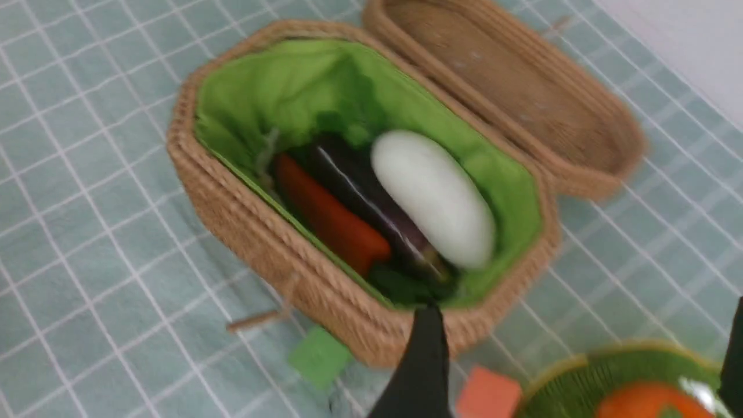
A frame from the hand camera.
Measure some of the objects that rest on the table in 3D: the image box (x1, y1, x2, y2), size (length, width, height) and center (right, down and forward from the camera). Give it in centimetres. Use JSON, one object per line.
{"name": "wicker basket", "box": [168, 20, 560, 367], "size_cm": [25.8, 17.7, 12.3], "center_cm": [-0.7, -0.7, 39.4]}

